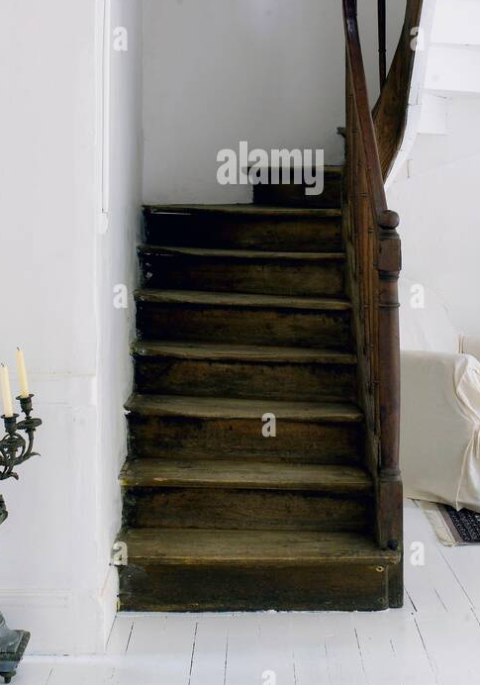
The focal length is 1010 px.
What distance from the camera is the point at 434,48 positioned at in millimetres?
4287

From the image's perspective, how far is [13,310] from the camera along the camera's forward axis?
2.96 meters

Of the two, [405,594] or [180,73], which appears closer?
[405,594]

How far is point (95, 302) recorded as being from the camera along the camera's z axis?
9.76 feet

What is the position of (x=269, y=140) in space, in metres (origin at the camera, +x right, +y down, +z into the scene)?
(0.15, -1.04, 5.14)

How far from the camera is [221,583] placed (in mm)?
3299

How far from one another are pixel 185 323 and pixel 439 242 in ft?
5.92

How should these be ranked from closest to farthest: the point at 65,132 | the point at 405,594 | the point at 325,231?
the point at 65,132, the point at 405,594, the point at 325,231

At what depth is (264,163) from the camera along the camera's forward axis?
5062 millimetres

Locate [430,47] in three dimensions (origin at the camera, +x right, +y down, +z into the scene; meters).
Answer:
(0.79, -1.23, 4.08)

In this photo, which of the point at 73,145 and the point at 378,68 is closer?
the point at 73,145

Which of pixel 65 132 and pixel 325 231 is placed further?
pixel 325 231

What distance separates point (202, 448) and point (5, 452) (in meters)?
1.06

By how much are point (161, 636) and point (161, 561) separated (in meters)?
0.23

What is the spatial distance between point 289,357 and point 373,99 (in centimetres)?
193

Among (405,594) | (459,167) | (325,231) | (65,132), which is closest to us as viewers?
(65,132)

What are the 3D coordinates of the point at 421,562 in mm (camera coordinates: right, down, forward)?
(652, 782, 3746)

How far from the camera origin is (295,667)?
9.58 ft

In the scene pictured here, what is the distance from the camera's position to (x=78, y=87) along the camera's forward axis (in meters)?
2.87

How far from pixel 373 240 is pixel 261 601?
1.24 meters

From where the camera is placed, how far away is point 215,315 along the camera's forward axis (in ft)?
13.5

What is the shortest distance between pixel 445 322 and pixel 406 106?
127 centimetres

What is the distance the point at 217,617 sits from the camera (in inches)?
129
